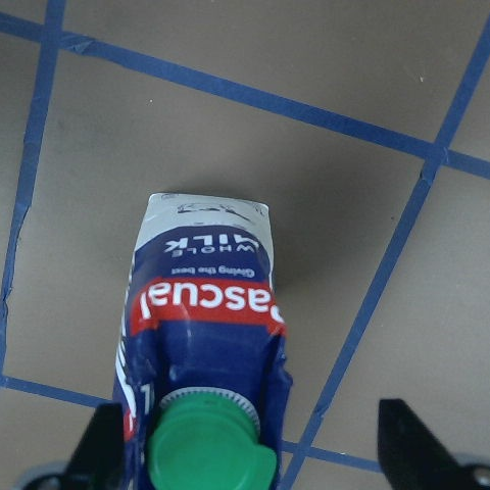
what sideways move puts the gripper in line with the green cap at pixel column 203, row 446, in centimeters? 1.4 cm to the left
